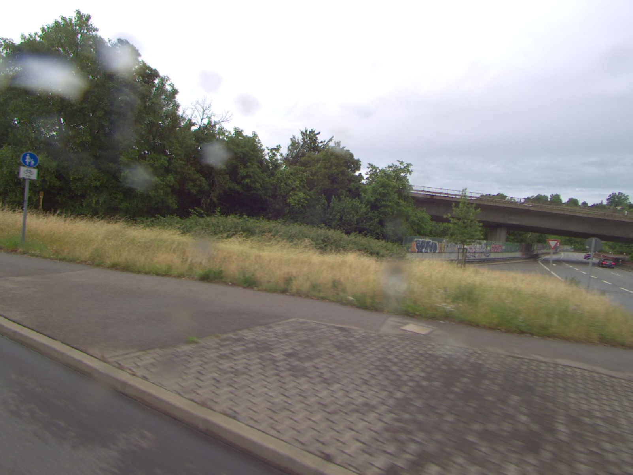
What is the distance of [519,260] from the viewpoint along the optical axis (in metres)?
59.8

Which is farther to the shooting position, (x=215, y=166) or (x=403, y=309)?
(x=215, y=166)

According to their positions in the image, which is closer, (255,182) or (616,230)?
(255,182)

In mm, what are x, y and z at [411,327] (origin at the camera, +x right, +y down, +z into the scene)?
(1872, 1701, 7592)

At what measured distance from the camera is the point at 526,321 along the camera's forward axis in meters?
8.69

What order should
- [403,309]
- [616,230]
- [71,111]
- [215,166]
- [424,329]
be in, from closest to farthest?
[424,329]
[403,309]
[71,111]
[215,166]
[616,230]

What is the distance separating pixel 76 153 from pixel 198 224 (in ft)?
42.7

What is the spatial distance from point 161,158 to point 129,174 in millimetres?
2253

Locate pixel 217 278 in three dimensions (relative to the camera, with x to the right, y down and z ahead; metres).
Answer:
(-2.58, 1.02, 10.21)

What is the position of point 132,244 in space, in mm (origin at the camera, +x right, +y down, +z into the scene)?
(-5202, 204, 11163)

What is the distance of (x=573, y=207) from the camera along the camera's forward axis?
216 ft

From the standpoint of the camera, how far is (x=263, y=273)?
1038 centimetres

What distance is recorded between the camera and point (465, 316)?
29.2 feet

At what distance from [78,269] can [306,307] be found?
19.1 ft

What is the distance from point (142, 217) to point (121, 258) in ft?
46.5

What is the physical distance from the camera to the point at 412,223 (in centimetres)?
4229

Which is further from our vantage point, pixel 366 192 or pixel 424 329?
pixel 366 192

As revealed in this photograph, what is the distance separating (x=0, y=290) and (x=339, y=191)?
29281 millimetres

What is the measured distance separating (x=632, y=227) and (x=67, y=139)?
85.8 meters

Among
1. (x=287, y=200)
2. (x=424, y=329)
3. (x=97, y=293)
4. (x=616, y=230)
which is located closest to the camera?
(x=97, y=293)

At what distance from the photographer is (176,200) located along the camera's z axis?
25.0 meters

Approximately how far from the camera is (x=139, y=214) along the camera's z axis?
82.2 ft

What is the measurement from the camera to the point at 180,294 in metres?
7.54
